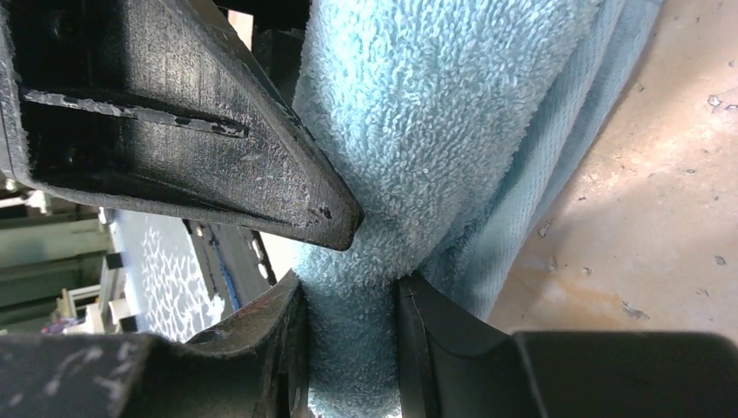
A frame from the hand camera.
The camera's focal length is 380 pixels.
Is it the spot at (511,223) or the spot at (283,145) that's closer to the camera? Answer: the spot at (283,145)
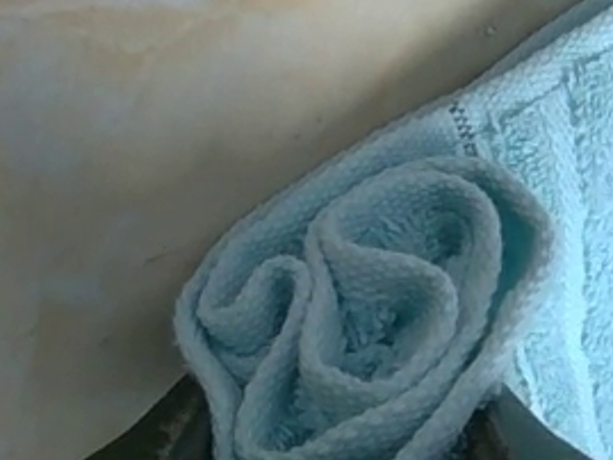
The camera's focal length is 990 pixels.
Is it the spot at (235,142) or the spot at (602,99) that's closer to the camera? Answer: the spot at (235,142)
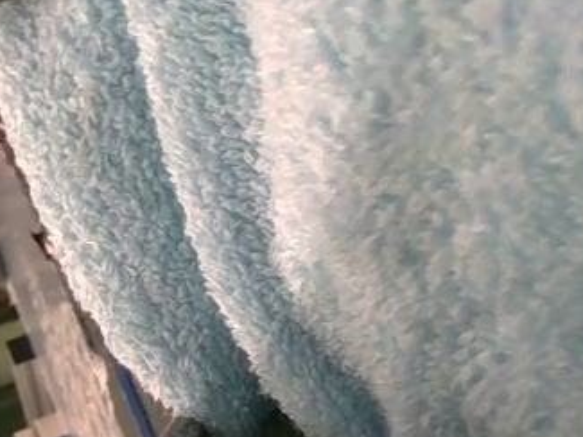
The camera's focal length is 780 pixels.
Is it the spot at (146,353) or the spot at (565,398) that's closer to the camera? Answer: the spot at (565,398)
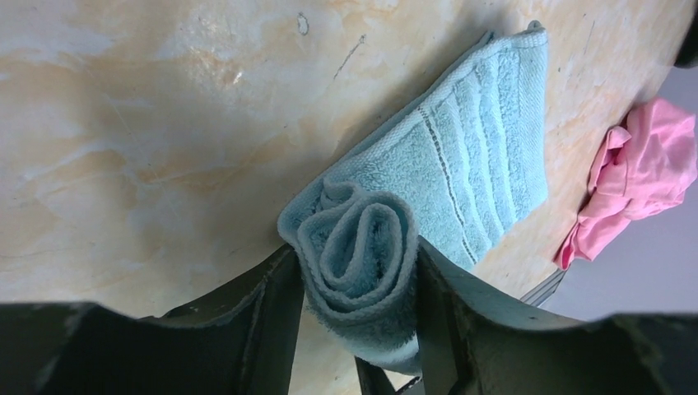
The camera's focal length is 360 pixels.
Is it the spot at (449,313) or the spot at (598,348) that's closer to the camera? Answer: the spot at (598,348)
